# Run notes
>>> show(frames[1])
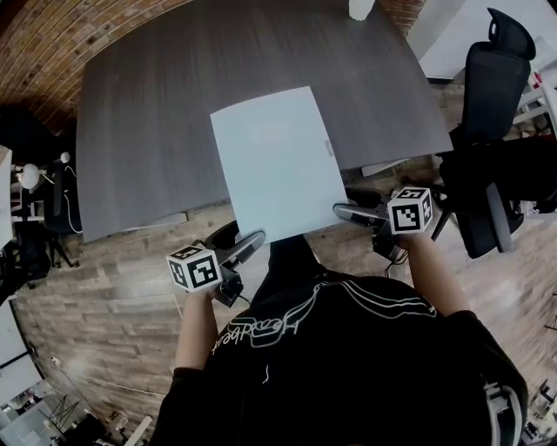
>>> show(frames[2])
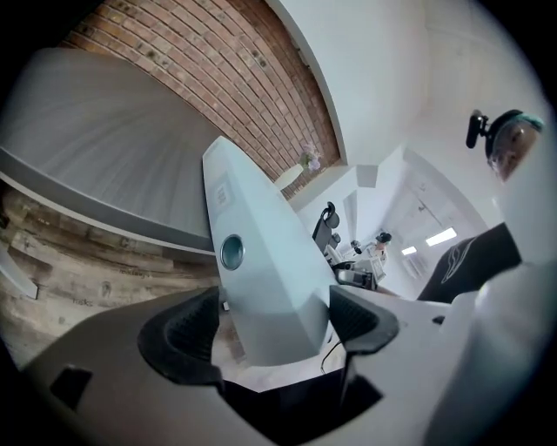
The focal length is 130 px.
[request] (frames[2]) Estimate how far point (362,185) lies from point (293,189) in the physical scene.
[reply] Approx. 0.86 meters.
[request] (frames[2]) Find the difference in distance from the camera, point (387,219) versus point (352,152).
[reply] Approx. 3.18 meters.
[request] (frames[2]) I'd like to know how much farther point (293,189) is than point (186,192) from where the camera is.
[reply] Approx. 1.22 meters.
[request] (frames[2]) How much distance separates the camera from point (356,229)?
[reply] Approx. 2.99 meters.
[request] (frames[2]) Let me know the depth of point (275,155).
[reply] Approx. 0.97 meters.
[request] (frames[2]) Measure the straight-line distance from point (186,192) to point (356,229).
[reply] Approx. 3.51 meters.
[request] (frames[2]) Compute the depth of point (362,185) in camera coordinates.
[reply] Approx. 1.40 meters.
